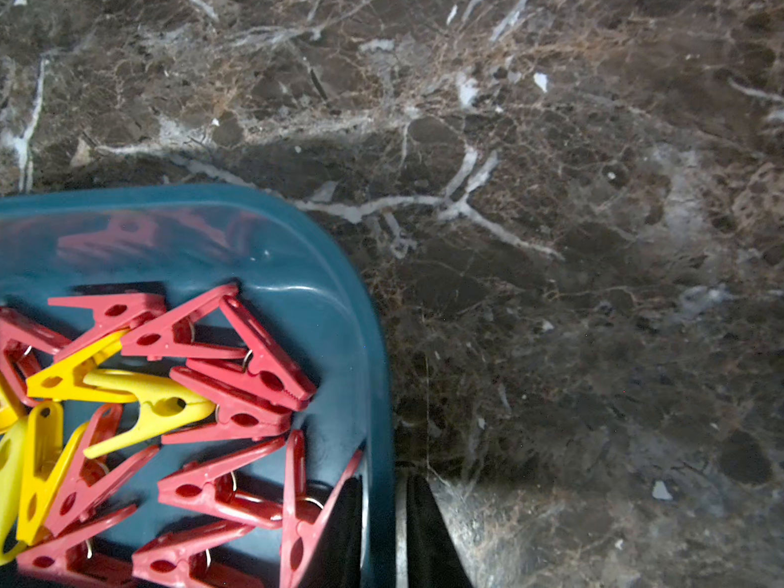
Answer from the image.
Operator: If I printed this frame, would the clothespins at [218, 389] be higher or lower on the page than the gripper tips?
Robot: higher
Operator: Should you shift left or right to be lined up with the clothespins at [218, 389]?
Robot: left
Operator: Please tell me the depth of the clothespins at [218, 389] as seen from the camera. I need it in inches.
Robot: approx. 5.4 inches
